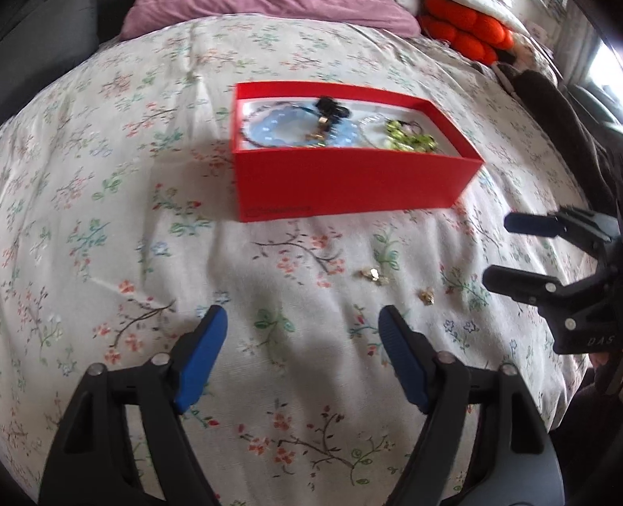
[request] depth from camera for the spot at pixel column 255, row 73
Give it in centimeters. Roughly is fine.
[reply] Looks like 24 centimeters.
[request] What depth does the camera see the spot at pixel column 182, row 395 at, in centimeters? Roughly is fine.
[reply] Close to 6 centimeters.
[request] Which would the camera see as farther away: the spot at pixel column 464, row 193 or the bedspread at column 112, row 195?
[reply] The spot at pixel column 464, row 193 is more distant.
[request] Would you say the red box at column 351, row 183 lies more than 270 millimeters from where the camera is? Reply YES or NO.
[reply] NO
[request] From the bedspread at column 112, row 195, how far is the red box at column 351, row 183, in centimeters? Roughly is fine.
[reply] It's about 18 centimeters.
